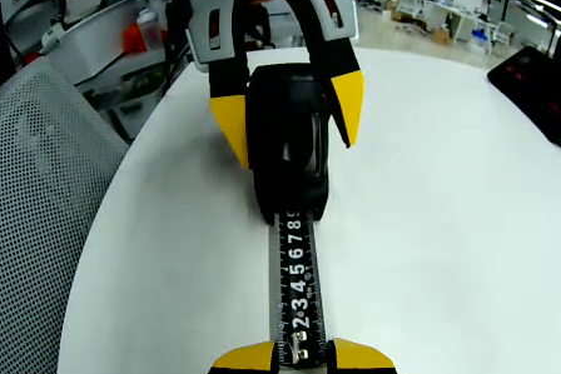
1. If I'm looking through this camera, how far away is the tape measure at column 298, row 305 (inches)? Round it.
around 5 inches
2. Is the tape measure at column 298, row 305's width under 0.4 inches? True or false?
false
